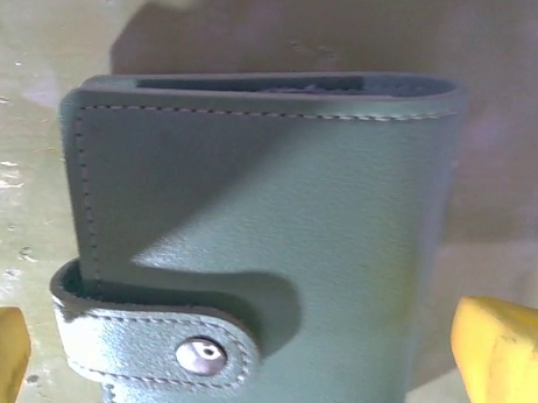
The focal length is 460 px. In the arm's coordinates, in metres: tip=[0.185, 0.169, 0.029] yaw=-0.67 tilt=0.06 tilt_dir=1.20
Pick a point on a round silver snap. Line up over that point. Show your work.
Round silver snap: at (200, 355)
Going straight down, the gripper lands at: (240, 325)
Error right in the picture ≈ -0.006 m
Error up in the picture ≈ 0.008 m, after correcting for the viewing angle (in raw pixels, the point is below the landing spot)
Picture right, in the arm's axes = (cos(yaw), sin(yaw)) = (cos(-0.67), sin(-0.67)) = (0.784, -0.621)
Picture up, in the arm's axes = (-sin(yaw), cos(yaw)) = (0.621, 0.784)
Move = error right × picture right + error up × picture up = -0.006 × (0.784, -0.621) + 0.008 × (0.621, 0.784) = (0.000, 0.010) m
New position = tip + move = (0.185, 0.169) + (0.000, 0.010) = (0.185, 0.179) m
Distance to move = √(0.000² + 0.010²) = 0.010 m
Lined up already (within 0.02 m)? 0.010 < 0.02, so yes
